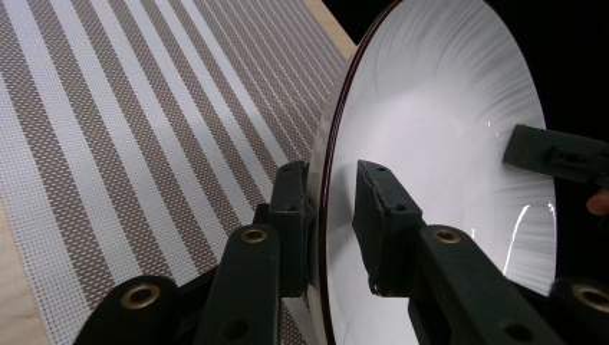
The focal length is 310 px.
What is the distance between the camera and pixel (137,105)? 18.7cm from the camera.
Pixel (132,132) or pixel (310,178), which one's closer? Closer: pixel (310,178)
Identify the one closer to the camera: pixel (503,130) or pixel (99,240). Pretty sure it's pixel (99,240).
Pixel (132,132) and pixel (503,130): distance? About 21.2cm, straight-line.
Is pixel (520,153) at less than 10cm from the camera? No.
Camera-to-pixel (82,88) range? Roughly 17.5cm.
